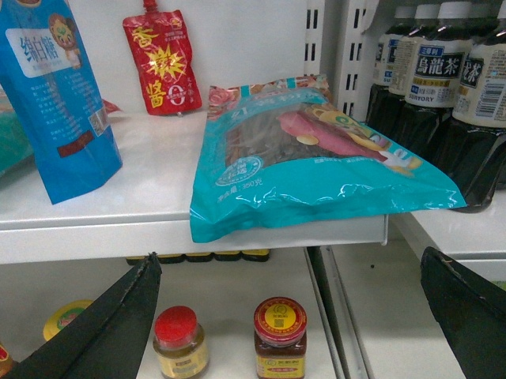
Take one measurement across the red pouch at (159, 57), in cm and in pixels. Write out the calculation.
Physical span ≈ 9.2 cm
Edge pixels: (136, 64), (191, 48)
Span in pixels = sqrt((191 - 136)^2 + (64 - 48)^2) = 57 px
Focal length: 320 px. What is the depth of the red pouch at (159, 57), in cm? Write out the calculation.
Depth = focal length * physical span / span in pixels = 320 * 9.2 / 57 = 51.6 cm
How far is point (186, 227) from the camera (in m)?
0.259
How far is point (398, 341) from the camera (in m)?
0.504
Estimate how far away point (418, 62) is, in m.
0.374
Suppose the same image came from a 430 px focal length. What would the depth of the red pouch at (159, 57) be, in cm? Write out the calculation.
Depth = focal length * physical span / span in pixels = 430 * 9.2 / 57 = 69.4 cm
